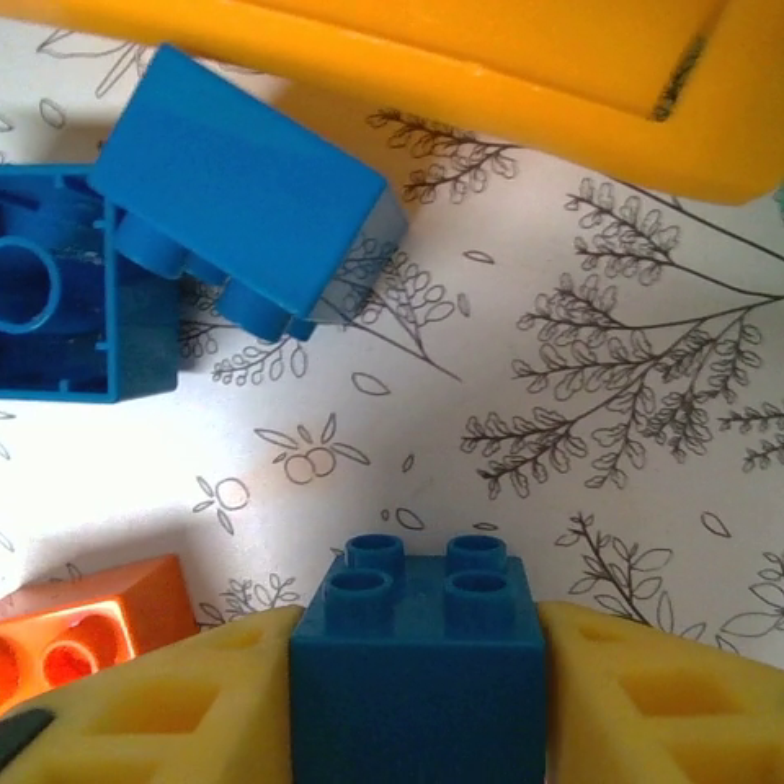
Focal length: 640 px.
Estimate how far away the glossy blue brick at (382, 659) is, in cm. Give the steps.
True size ≈ 3.1 cm
Edges: (289, 659), (546, 659)
Apparent size = 546 − 289 = 257 px
Distance from the camera = focal length × true size / apparent size = 640 × 3.1 / 257 = 7.7 cm
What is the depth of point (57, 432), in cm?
11.1
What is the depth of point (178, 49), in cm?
7.4
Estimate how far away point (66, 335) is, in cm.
9.9
